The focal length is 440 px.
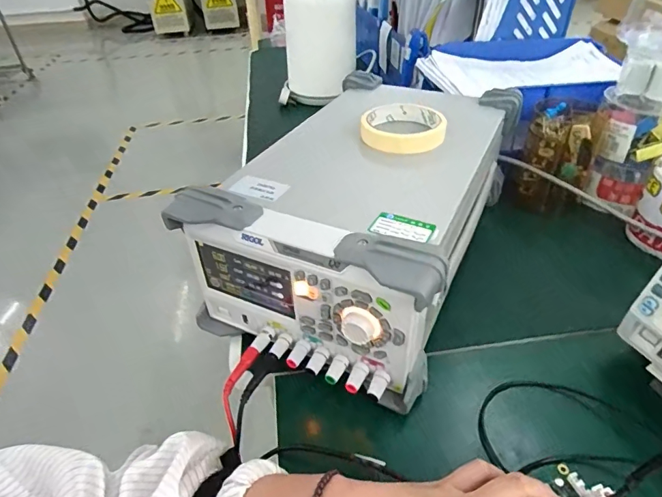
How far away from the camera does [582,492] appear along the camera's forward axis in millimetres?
319

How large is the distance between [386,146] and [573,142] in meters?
0.274

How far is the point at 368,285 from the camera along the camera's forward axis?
0.318 metres

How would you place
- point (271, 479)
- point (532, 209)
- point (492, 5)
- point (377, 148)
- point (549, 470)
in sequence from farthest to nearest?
point (492, 5), point (532, 209), point (377, 148), point (549, 470), point (271, 479)

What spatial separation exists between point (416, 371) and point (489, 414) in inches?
2.88

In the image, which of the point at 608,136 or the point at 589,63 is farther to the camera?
the point at 589,63

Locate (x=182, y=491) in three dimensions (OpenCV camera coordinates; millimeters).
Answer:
(-106, 174, 312)

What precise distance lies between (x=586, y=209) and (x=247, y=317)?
0.488 meters

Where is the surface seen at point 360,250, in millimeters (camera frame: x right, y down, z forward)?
(22, 1, 320)

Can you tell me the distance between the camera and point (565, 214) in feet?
2.069

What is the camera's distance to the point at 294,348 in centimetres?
39.9

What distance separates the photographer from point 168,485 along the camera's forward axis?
30.4cm

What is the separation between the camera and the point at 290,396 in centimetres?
42.3

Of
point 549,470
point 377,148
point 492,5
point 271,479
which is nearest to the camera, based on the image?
point 271,479

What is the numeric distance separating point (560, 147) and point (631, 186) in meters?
0.116

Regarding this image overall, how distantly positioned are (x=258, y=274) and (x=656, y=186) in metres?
0.476

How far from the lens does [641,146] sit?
1.852ft

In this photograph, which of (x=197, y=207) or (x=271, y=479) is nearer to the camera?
(x=271, y=479)

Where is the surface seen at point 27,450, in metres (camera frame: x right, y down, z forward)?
(-0.229, 0.153, 0.329)

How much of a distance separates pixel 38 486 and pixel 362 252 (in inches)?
11.38

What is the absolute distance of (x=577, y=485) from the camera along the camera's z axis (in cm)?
32.2

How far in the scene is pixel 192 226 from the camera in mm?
384

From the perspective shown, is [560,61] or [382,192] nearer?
[382,192]
